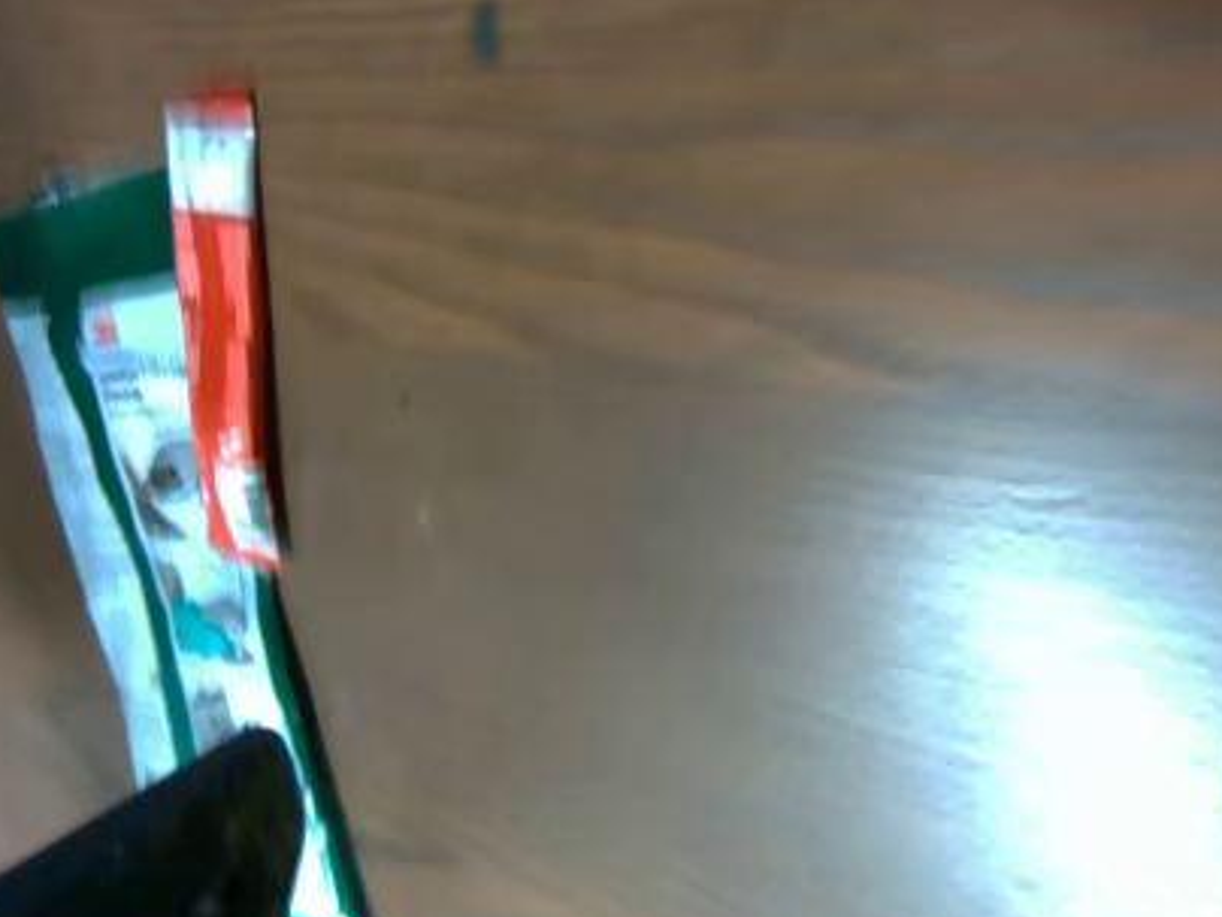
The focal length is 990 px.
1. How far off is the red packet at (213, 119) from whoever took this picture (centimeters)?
Roughly 29.0 centimeters.
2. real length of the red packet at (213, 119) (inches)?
Roughly 5.9 inches.
